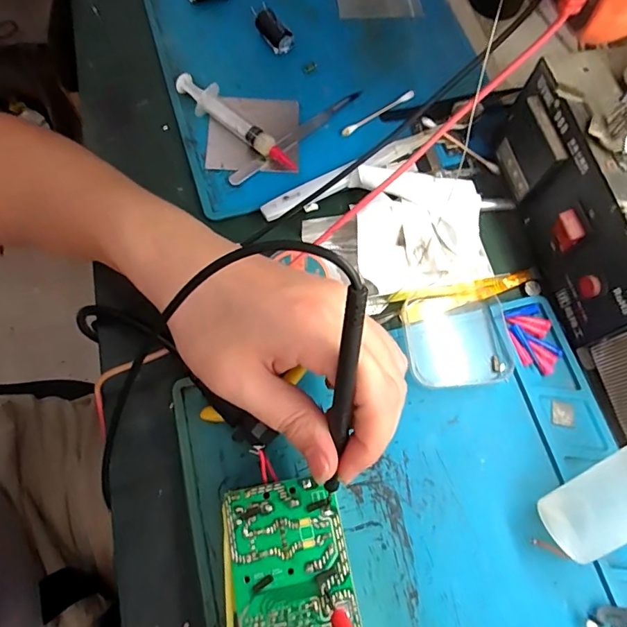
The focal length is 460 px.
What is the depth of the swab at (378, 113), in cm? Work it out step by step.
Edges: (340, 135), (414, 91)
Actual span across the line of sight ≈ 6.6 cm
Span in the image = sqrt((414 - 340)^2 + (135 - 91)^2) = 86 px
Distance from the camera = focal length * actual span / span in the image = 460 * 6.6 / 86 = 35.3 cm
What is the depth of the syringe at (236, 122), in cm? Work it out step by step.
Edges: (184, 72), (292, 171)
Actual span across the line of sight ≈ 10.7 cm
Span in the image = sqrt((292 - 184)^2 + (171 - 72)^2) = 147 px
Distance from the camera = focal length * actual span / span in the image = 460 * 10.7 / 147 = 33.5 cm
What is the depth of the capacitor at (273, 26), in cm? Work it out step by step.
Edges: (252, 8), (288, 52)
Actual span across the line of sight ≈ 4.6 cm
Span in the image = sqrt((288 - 252)^2 + (52 - 8)^2) = 57 px
Distance from the camera = focal length * actual span / span in the image = 460 * 4.6 / 57 = 37.1 cm
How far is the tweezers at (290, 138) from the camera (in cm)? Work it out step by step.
Edges: (231, 184), (359, 91)
Actual span across the line of sight ≈ 11.8 cm
Span in the image = sqrt((359 - 231)^2 + (184 - 91)^2) = 158 px
Distance from the camera = focal length * actual span / span in the image = 460 * 11.8 / 158 = 34.4 cm
